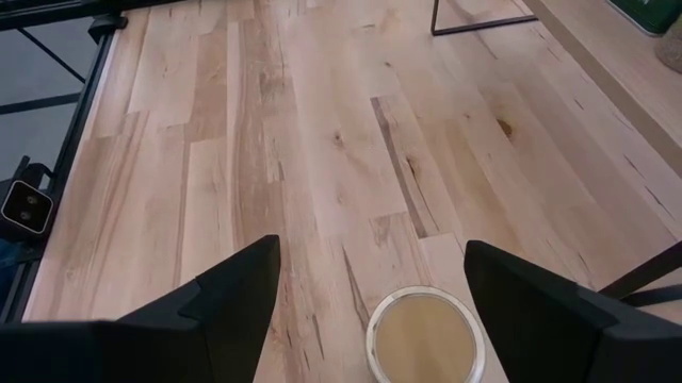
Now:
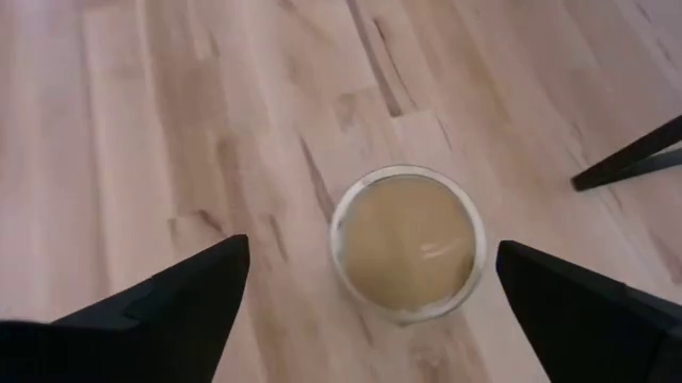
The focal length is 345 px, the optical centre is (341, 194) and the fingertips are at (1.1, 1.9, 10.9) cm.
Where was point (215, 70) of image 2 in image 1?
[280, 191]
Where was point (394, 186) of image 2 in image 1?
[417, 303]
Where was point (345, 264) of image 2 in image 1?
[377, 361]
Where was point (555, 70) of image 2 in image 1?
[559, 206]
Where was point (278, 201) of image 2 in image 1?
[320, 302]
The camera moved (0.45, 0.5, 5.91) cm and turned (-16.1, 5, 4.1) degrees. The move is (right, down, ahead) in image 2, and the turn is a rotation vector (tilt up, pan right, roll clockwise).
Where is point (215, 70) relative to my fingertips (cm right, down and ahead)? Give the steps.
Match in image 1: (280, 191)
Lens distortion: small
Without the rotation = (280, 191) rotated by (16.1, -5, -4.1) degrees = (241, 96)
Disparity in x = 241 - 215 = 26 px
Pixels from centre = 241 - 341 = -100 px
Depth = (focal length * move right - pixels from centre * move ahead) / disparity = (345 * 0.45 - (-100) * 5.91) / 26 = (155.25 - (-591)) / 26 = 746.25 / 26 = 28.7 cm
Right of the camera = (x - centre x) * depth / focal length = (215 - 341) * 28.7 / 345 = -10.5 cm
Down from the camera = (y - centre y) * depth / focal length = (70 - 194) * 28.7 / 345 = -10.3 cm
From the fingertips = (right, down, depth) - fingertips = (-10.5, -10.3, 28.7) - (1.1, 1.9, 10.9) = (-11.6, -12.2, 17.8) cm
Would the fingertips close on that exact spot? no
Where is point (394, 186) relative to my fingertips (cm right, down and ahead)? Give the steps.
Match in image 1: (417, 303)
Lens distortion: small
Without the rotation = (417, 303) rotated by (16.1, -5, -4.1) degrees = (387, 198)
Disparity in y = 198 - 186 = 12 px
Pixels from centre = 198 - 194 = 4 px
Depth = (focal length * move down - pixels from centre * move ahead) / disparity = (345 * 0.5 - 4 * 5.91) / 12 = (172.5 - 23.64) / 12 = 148.86 / 12 = 12.4 cm
Right of the camera = (x - centre x) * depth / focal length = (394 - 341) * 12.4 / 345 = 1.9 cm
Down from the camera = (y - centre y) * depth / focal length = (186 - 194) * 12.4 / 345 = -0.3 cm
From the fingertips = (right, down, depth) - fingertips = (1.9, -0.3, 12.4) - (1.1, 1.9, 10.9) = (0.8, -2.2, 1.5) cm
Would the fingertips close on that exact spot? no
